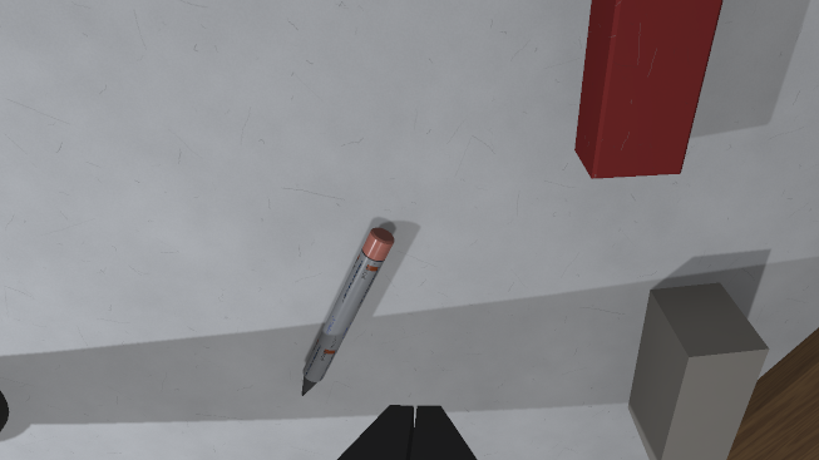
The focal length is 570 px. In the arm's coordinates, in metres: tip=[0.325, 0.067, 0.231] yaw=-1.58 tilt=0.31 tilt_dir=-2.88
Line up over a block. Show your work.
Block: at (642, 84)
Where the gripper would land: (408, 176)
Gap right in the image ≈ 0.094 m
Gap up in the image ≈ 0.054 m
Image right, in the arm's axes = (cos(yaw), sin(yaw)) = (cos(-1.58), sin(-1.58)) = (-0.009, -1.000)
Image up, in the arm's axes = (-sin(yaw), cos(yaw)) = (1.000, -0.009)
Move = gap right × image right + gap up × image up = 0.094 × (-0.009, -1.000) + 0.054 × (1.000, -0.009) = (0.053, -0.094) m
New position = tip + move = (0.325, 0.067) + (0.053, -0.094) = (0.378, -0.027) m
Distance to move = √(0.053² + (-0.094)²) = 0.108 m
Lined up to begin with (within 0.02 m)? 0.108 ≥ 0.02, so no
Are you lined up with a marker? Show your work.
Marker: at (348, 305)
Where the gripper would land: (408, 176)
Gap right in the image ≈ -0.035 m
Gap up in the image ≈ -0.067 m
Image right, in the arm's axes = (cos(yaw), sin(yaw)) = (cos(-1.58), sin(-1.58)) = (-0.009, -1.000)
Image up, in the arm's axes = (-sin(yaw), cos(yaw)) = (1.000, -0.009)
Move = gap right × image right + gap up × image up = -0.035 × (-0.009, -1.000) + (-0.067) × (1.000, -0.009) = (-0.067, 0.036) m
New position = tip + move = (0.325, 0.067) + (-0.067, 0.036) = (0.258, 0.103) m
Distance to move = √((-0.067)² + 0.036²) = 0.076 m
Lined up (within 0.02 m)? 0.076 ≥ 0.02, so no
